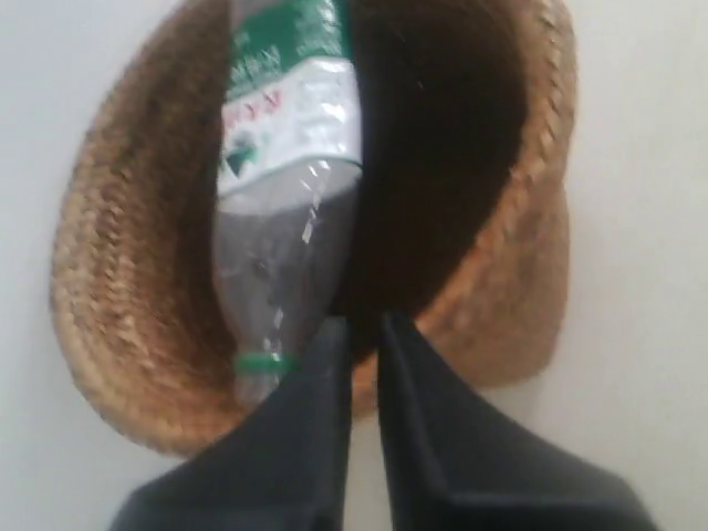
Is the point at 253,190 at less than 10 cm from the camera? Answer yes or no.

No.

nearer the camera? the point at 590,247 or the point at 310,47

The point at 310,47 is nearer.

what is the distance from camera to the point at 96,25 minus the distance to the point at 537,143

Close to 23.0 cm.

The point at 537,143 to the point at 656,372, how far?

The distance is about 22.6 cm.

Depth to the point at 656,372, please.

Depth: 33.8 cm.

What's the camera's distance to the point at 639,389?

Roughly 33.8 cm from the viewpoint.

